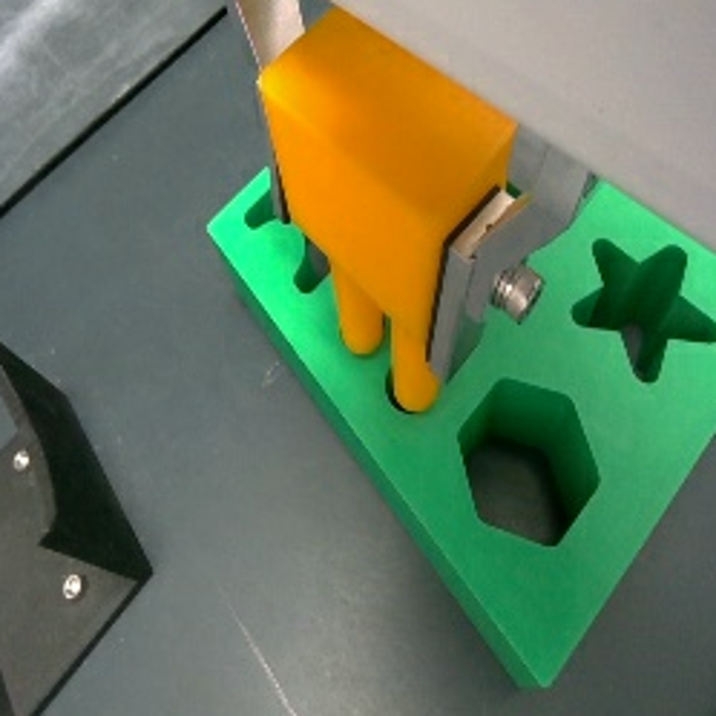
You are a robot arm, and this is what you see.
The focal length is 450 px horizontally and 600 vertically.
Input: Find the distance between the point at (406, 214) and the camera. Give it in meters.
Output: 0.112 meters
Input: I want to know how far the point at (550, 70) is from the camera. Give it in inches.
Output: 2.5 inches
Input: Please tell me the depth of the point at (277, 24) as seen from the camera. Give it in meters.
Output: 0.145 meters
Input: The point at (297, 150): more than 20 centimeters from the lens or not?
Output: nope
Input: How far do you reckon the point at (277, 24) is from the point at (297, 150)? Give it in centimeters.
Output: 3.8 centimeters
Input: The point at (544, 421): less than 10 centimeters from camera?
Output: nope
